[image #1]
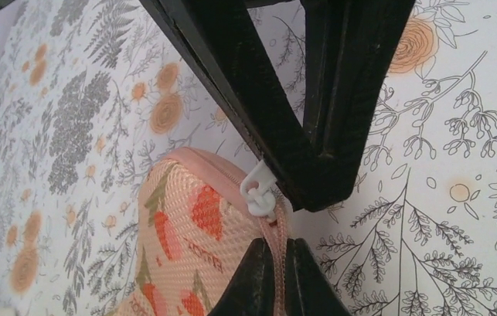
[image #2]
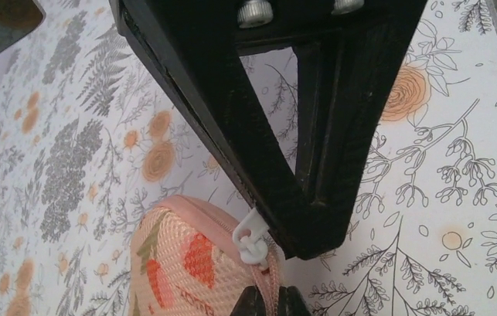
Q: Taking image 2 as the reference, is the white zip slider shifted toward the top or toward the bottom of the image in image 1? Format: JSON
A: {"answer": "toward the top"}
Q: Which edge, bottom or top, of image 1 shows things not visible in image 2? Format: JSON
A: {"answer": "bottom"}
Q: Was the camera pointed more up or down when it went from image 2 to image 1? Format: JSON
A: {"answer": "down"}
